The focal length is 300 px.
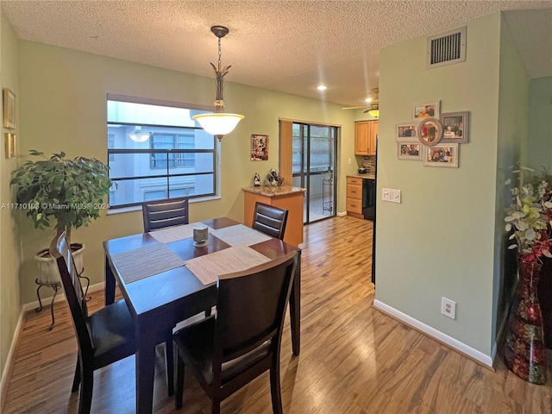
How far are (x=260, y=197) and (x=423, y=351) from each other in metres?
2.64

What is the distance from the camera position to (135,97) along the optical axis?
320 centimetres

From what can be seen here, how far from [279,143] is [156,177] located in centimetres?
211

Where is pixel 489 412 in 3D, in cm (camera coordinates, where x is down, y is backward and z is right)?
(116, -167, 121)

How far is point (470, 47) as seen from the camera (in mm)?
2031

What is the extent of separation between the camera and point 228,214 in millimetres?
4234

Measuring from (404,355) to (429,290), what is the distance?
1.85ft

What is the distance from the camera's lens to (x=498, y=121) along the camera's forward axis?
6.36 ft

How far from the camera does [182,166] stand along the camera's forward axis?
12.8 ft

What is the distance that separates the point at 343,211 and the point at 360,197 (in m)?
0.53

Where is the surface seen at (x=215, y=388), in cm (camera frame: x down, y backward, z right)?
(82, -133, -27)

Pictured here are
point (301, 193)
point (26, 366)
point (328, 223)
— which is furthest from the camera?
point (328, 223)

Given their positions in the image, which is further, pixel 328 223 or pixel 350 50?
pixel 328 223

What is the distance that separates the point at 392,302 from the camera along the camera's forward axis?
268cm

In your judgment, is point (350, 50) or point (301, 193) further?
point (301, 193)

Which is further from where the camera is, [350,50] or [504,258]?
[350,50]

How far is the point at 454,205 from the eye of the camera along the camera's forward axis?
217cm

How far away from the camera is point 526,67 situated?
3.11 metres

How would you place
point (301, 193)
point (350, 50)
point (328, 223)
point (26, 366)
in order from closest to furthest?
point (26, 366) → point (350, 50) → point (301, 193) → point (328, 223)

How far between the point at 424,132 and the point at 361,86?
237cm

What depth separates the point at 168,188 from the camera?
12.4 feet

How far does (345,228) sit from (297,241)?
4.96ft

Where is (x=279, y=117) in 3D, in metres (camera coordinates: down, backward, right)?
(-1.46, -4.83, 0.06)
